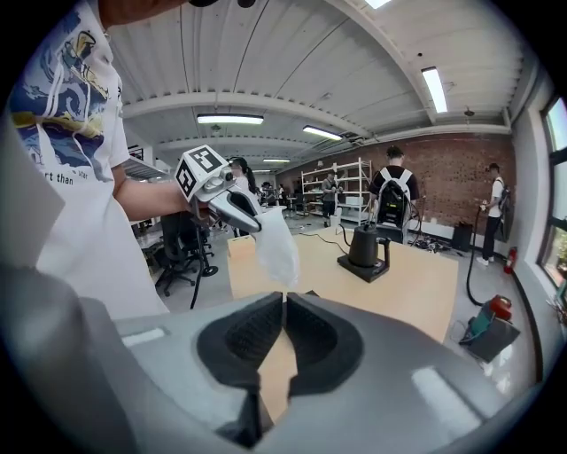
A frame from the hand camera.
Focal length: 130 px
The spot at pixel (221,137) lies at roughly 3.152 meters from the camera.
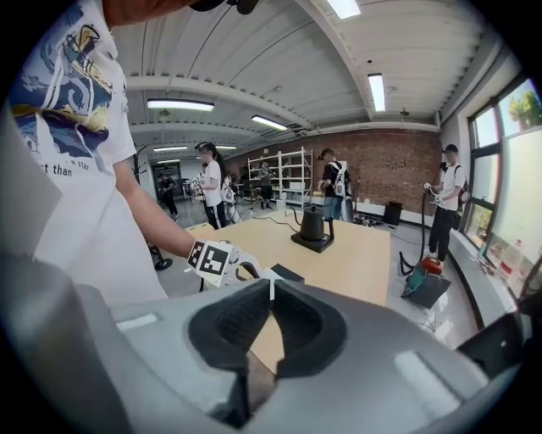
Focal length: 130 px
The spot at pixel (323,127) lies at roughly 3.463 meters from the camera.
